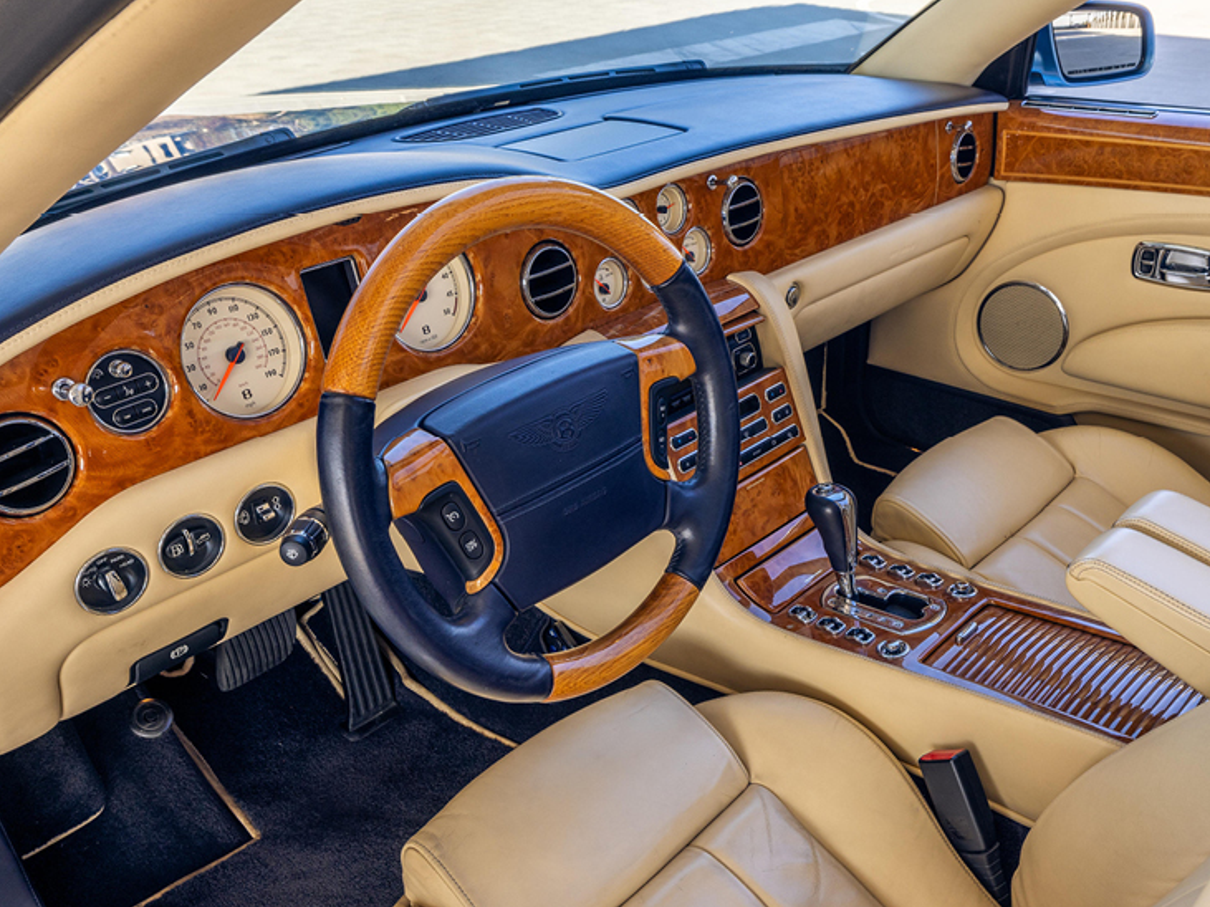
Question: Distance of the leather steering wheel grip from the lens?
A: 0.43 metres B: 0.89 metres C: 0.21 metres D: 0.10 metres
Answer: B

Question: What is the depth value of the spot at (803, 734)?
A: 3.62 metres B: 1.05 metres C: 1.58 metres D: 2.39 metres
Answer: B

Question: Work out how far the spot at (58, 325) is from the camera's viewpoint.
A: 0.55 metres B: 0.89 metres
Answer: B

